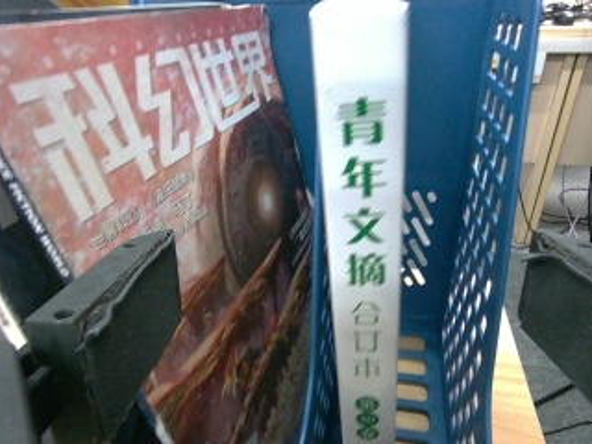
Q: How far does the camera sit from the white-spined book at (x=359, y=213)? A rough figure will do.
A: That's 9cm.
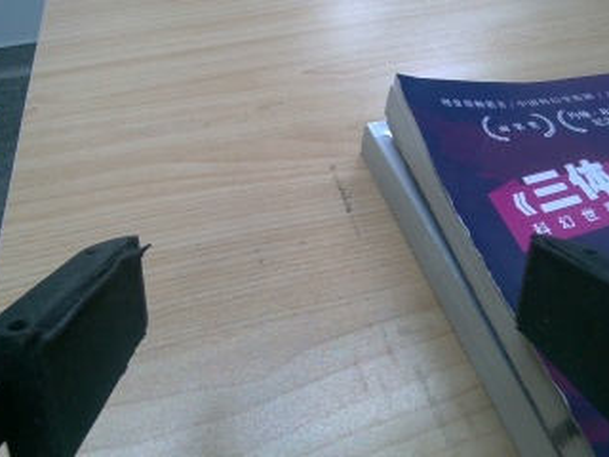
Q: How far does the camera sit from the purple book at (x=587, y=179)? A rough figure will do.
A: That's 15cm.
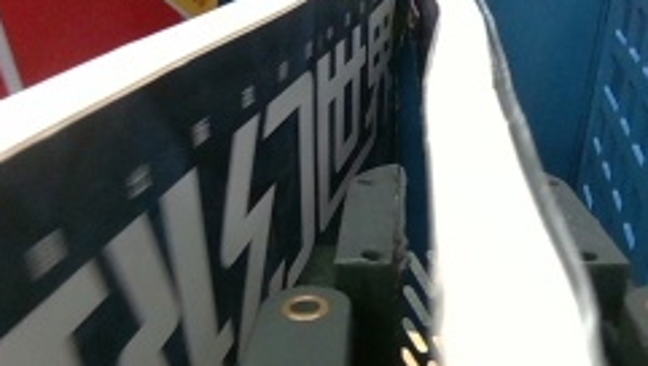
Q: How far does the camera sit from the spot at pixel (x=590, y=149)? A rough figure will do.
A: That's 19cm.
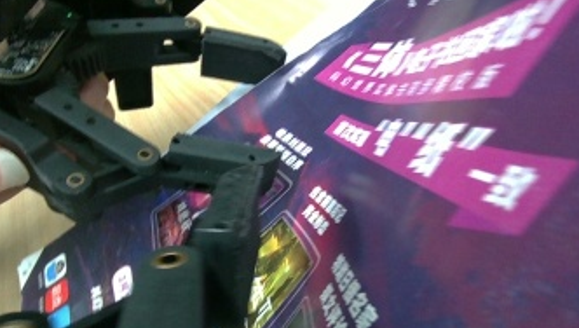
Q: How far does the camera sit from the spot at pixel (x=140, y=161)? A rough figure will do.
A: That's 13cm.
